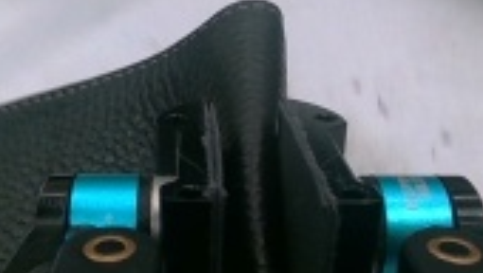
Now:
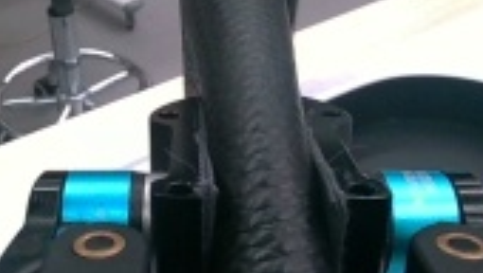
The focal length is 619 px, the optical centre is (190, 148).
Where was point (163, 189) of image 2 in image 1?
on the gripper
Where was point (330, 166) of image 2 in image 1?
on the gripper
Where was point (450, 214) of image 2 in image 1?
on the gripper
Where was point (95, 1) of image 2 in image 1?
out of view
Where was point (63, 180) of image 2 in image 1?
on the gripper
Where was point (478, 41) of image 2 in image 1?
out of view
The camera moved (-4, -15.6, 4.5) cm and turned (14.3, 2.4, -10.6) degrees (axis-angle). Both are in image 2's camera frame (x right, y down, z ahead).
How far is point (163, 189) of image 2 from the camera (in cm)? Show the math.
In image 1: it moves with the camera, so can't triangulate
Estimated depth ≈ 8.7 cm
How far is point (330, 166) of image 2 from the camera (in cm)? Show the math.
In image 1: it moves with the camera, so can't triangulate
Estimated depth ≈ 9.6 cm
